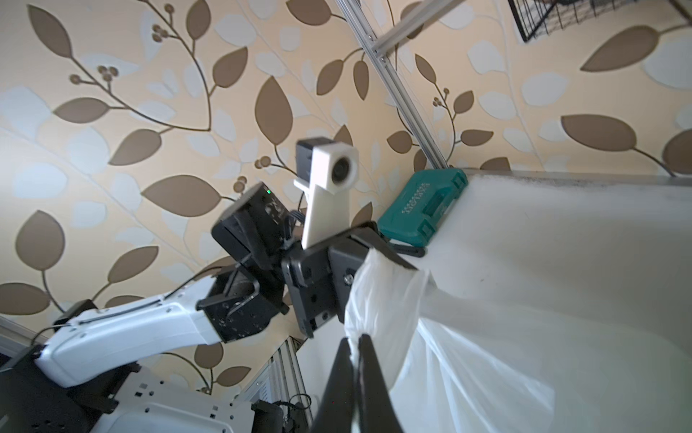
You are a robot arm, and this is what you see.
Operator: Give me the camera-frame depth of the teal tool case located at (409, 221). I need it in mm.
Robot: The distance between the lens and the teal tool case located at (409, 221) is 667 mm.
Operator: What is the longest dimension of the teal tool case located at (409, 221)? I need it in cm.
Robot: Tip to tip, the teal tool case located at (409, 221) measures about 24.4 cm.
